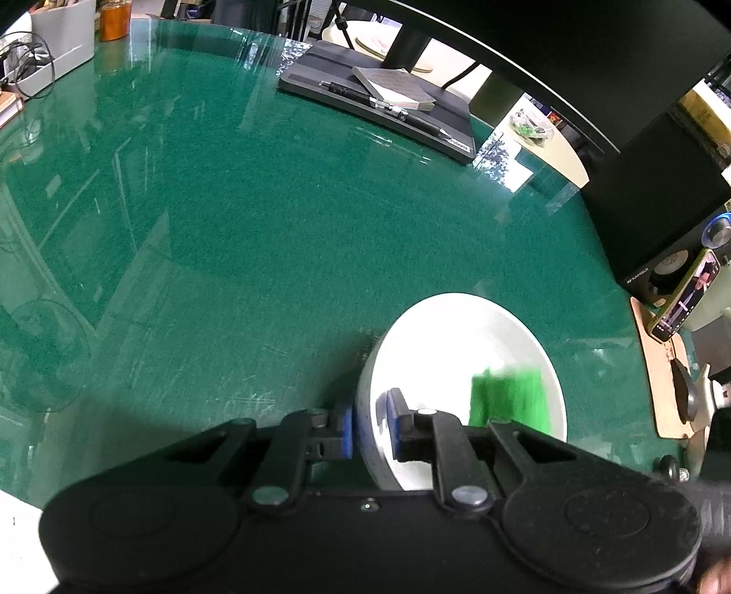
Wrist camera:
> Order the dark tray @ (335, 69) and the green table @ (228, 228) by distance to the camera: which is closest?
Out of the dark tray @ (335, 69) and the green table @ (228, 228), closest to the camera is the green table.
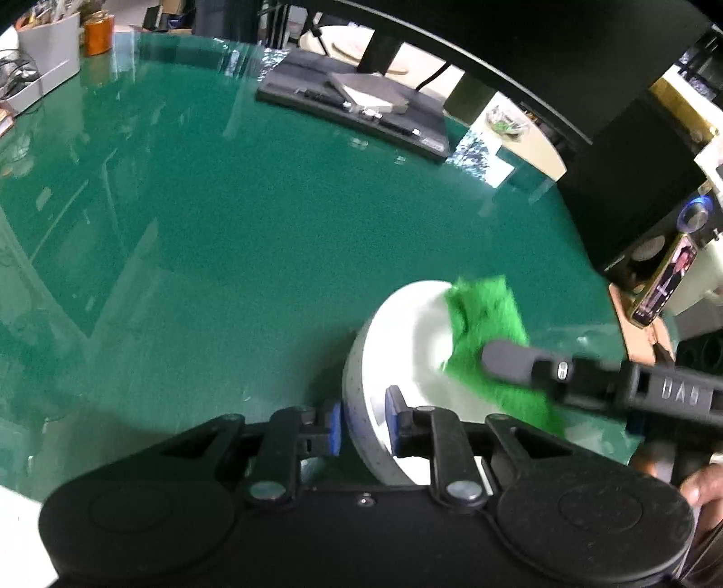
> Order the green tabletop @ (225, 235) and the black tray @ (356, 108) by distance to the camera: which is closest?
Out of the green tabletop @ (225, 235) and the black tray @ (356, 108), closest to the camera is the green tabletop.
